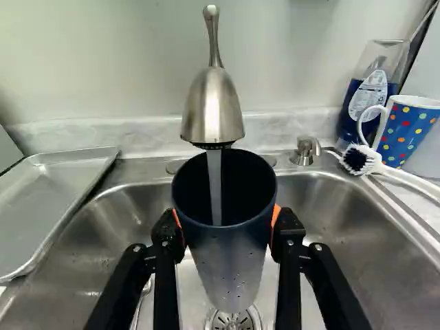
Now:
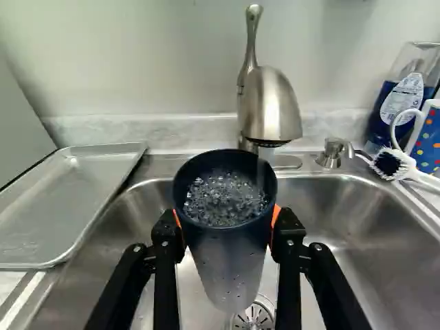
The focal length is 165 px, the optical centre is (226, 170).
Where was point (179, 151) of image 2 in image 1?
[153, 154]
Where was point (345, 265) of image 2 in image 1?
hidden
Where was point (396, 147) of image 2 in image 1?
[363, 143]
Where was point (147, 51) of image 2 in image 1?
[113, 52]
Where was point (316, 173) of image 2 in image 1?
[290, 171]
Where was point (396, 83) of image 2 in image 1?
[362, 81]
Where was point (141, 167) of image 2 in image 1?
[113, 172]
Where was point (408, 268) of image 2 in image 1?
[377, 260]
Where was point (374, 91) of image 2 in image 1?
[342, 89]
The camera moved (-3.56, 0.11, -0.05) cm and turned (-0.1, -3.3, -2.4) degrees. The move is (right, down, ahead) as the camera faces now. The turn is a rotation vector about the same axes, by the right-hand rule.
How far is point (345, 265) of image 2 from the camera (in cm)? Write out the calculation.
Same point in image 1: hidden, so can't triangulate
Estimated depth ~ 39.7 cm
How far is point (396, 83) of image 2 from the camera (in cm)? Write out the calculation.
Same point in image 1: (362, 81)
Lens distortion: too large to triangulate
Estimated depth ~ 33.5 cm
